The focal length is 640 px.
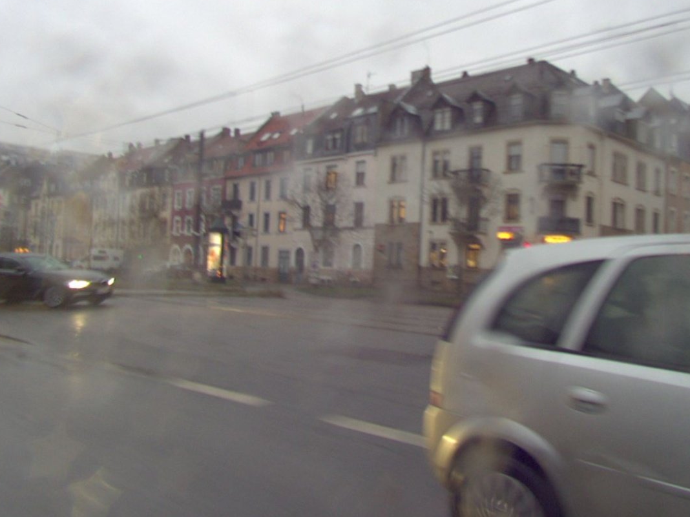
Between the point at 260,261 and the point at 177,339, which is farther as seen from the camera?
the point at 260,261

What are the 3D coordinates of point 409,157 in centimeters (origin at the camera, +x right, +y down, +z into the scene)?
(524, -784, 5111)

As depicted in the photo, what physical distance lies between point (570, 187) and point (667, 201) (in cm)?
1620

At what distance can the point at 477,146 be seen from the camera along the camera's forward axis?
4656 cm

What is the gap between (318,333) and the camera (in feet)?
42.6

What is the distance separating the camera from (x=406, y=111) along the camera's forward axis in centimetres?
5161

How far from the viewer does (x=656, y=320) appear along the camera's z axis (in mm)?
2572

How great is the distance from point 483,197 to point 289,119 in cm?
3332

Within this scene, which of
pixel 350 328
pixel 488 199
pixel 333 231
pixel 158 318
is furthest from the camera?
pixel 333 231

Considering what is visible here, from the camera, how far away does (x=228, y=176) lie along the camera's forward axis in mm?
70235

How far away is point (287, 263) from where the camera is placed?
2474 inches

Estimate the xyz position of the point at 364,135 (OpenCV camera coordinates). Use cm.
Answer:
(176, -1037, 5573)

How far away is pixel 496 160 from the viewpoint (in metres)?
45.3

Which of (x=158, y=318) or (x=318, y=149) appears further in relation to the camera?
(x=318, y=149)

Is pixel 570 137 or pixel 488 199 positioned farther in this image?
pixel 488 199

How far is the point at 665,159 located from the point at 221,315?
47.4m

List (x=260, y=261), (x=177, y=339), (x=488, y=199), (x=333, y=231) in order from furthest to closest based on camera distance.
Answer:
(x=260, y=261) → (x=333, y=231) → (x=488, y=199) → (x=177, y=339)

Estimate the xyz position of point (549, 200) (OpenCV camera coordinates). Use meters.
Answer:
(13.88, -3.84, 42.94)

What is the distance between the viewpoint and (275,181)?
64.5m

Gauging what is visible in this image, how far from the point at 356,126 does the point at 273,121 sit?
22502mm

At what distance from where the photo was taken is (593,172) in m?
44.3

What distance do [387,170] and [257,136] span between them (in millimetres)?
25091

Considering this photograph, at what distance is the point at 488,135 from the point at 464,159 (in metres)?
2.52
